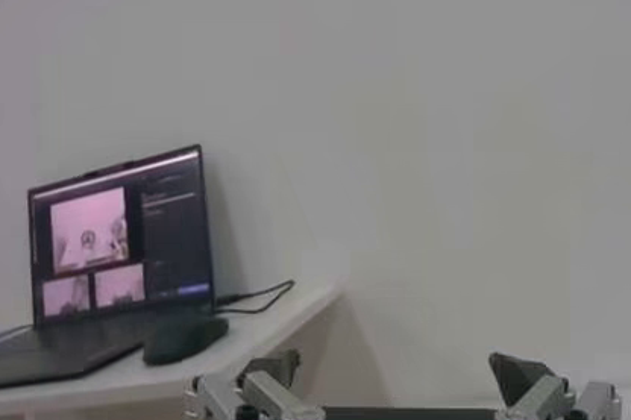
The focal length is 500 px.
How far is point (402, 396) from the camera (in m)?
0.756
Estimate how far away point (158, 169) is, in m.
0.772
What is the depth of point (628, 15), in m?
0.625
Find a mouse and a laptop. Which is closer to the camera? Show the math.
Mouse: at (175, 341), depth: about 48.9 cm
Laptop: at (119, 220), depth: about 78.6 cm
Comparison: 48.9 < 78.6
Closer to the camera: mouse
